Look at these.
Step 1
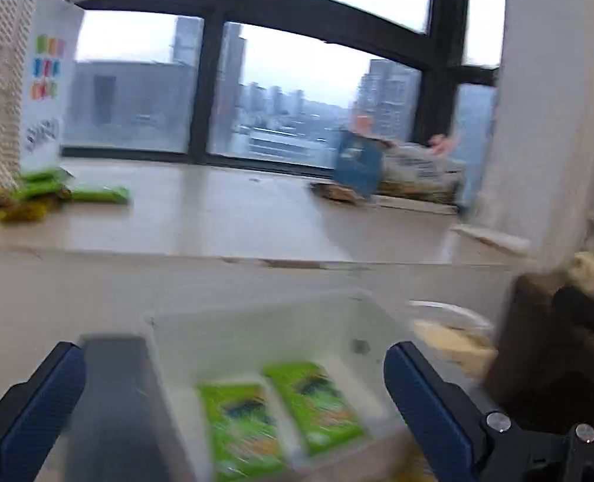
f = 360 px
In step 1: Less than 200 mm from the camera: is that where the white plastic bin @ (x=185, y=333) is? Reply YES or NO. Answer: NO
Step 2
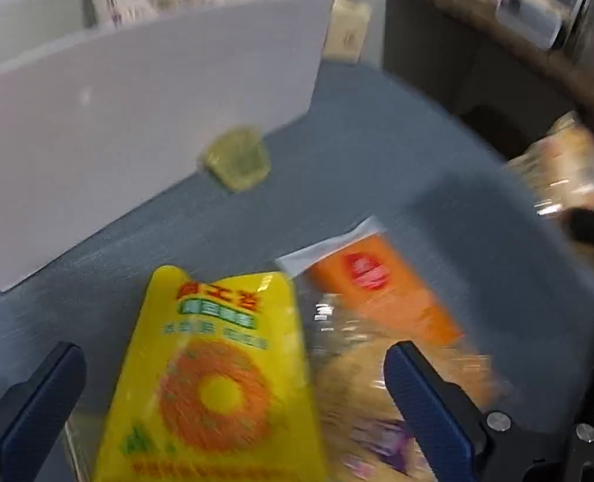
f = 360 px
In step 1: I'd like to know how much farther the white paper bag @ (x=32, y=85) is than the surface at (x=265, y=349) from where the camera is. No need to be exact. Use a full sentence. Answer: Measured from the camera, the white paper bag @ (x=32, y=85) sits behind the surface at (x=265, y=349) by 84 mm.
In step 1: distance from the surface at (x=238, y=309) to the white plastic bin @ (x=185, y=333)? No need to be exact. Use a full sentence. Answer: The direct distance between the surface at (x=238, y=309) and the white plastic bin @ (x=185, y=333) works out to 64 mm.
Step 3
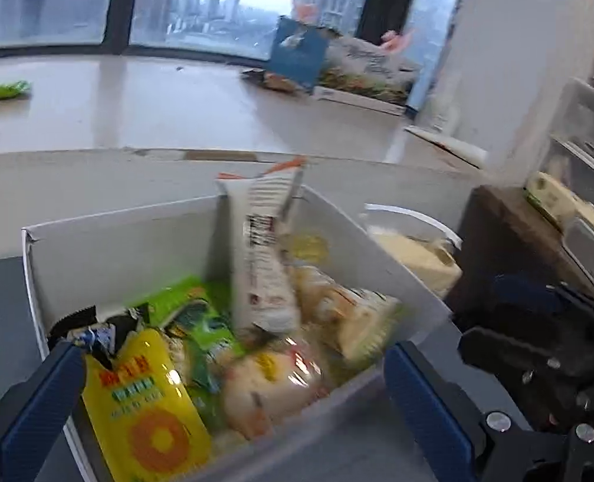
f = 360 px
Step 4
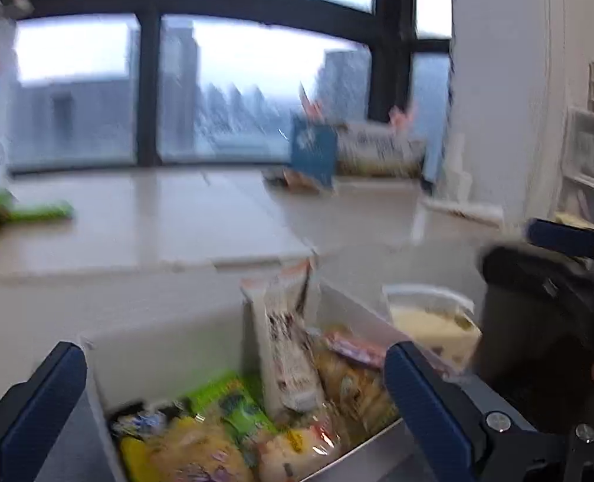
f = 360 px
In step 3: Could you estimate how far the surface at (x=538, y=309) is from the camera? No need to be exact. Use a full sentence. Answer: The surface at (x=538, y=309) appears at a camera distance of 212 mm.
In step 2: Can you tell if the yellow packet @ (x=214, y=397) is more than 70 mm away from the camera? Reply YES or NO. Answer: YES
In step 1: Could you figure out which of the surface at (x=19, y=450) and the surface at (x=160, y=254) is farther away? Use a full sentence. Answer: In terms of distance to the camera, between the surface at (x=19, y=450) and the surface at (x=160, y=254) the larger belongs to the surface at (x=160, y=254).
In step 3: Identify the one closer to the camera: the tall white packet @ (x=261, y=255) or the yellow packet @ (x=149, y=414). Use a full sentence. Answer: Between the yellow packet @ (x=149, y=414) and the tall white packet @ (x=261, y=255), the nearer to the camera turns out to be the yellow packet.
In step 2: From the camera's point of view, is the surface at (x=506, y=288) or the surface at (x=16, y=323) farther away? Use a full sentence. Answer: Checking the surface at (x=16, y=323) against the surface at (x=506, y=288), the farther from the camera turns out to be the surface at (x=506, y=288).
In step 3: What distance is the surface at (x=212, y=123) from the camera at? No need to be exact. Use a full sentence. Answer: The depth of the surface at (x=212, y=123) is 450 mm.
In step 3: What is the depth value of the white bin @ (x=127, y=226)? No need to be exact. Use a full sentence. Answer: Looking through the camera, the white bin @ (x=127, y=226) is about 272 mm away.
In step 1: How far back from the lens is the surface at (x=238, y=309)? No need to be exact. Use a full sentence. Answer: The camera is separated from the surface at (x=238, y=309) by 389 mm.
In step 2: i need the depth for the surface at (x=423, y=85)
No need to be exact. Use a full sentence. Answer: The surface at (x=423, y=85) has a depth from the camera of 988 mm.
